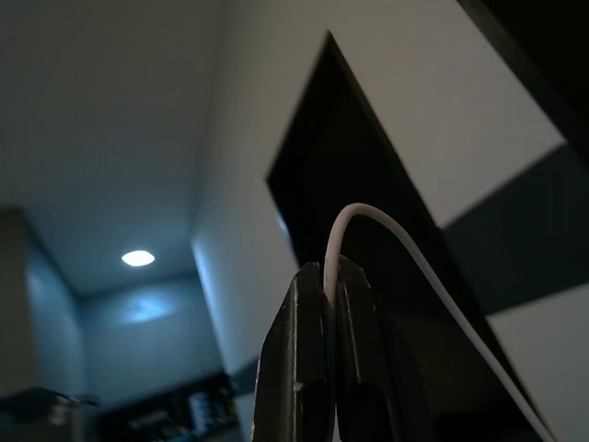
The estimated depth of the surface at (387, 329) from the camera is 7.7 centimetres.
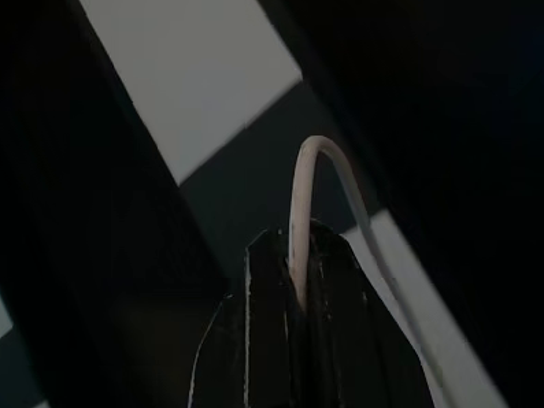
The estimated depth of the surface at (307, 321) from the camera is 8.0 centimetres.
